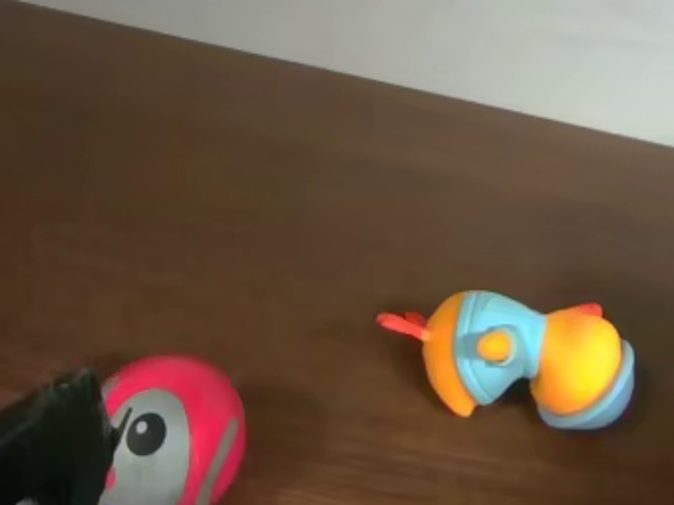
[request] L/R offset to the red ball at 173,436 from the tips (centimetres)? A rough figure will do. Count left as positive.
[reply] +8
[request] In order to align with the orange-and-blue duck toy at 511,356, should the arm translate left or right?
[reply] right
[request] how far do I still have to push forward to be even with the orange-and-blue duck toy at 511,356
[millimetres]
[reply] 148
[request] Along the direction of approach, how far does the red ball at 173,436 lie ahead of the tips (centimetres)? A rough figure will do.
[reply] 8
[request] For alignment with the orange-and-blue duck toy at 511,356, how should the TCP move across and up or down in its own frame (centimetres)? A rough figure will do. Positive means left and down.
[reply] (-4, +12)
